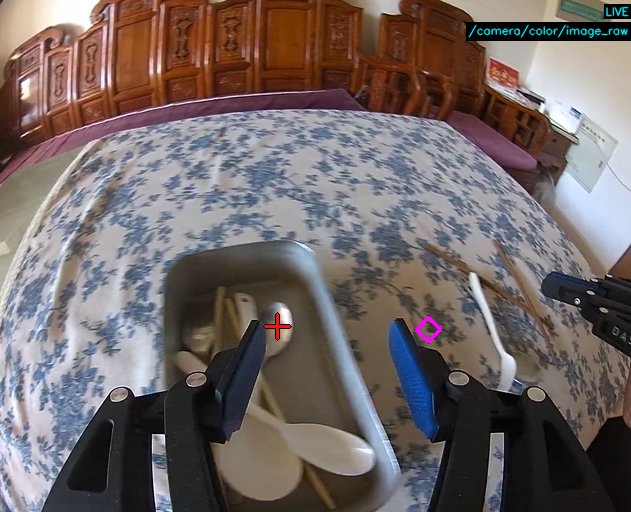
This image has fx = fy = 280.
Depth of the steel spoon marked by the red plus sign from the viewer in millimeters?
212
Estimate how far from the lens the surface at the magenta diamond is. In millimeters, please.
243
